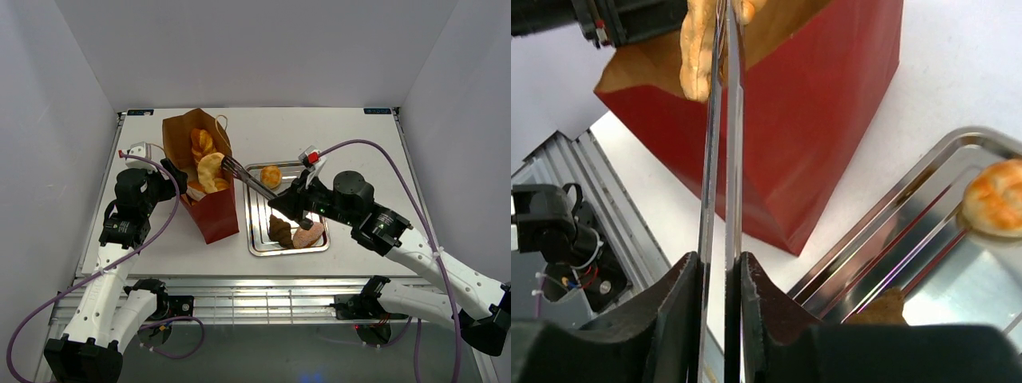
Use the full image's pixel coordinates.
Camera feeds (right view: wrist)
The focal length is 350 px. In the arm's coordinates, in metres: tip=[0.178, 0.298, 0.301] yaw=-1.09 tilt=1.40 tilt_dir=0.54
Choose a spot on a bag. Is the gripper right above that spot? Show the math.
Bag: at (805, 116)
Where the gripper would land: (718, 260)
Gap right in the image ~ 0.034 m
Gap up in the image ~ 0.155 m
Image right, in the arm's axes = (cos(yaw), sin(yaw)) = (cos(-1.09), sin(-1.09)) = (0.462, -0.887)
Image up, in the arm's axes = (-sin(yaw), cos(yaw)) = (0.887, 0.462)
Move = gap right * image right + gap up * image up = 0.034 * (0.462, -0.887) + 0.155 * (0.887, 0.462) = (0.153, 0.041) m
Goal = tip + move = (0.178, 0.298) + (0.153, 0.041) = (0.331, 0.339) m
Distance to move = sqrt(0.153**2 + 0.041**2) = 0.158 m
Lined up (within 0.02 m)? 0.158 >= 0.02, so no
